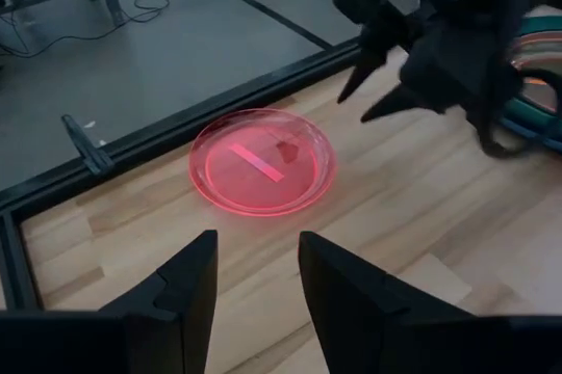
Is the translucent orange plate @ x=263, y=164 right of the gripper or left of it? Right
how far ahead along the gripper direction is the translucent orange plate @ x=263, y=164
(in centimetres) 26.5 centimetres
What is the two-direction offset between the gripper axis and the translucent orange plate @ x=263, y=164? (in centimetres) 2.4 centimetres to the right / 4.5 centimetres down
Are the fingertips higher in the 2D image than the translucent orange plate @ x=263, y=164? No
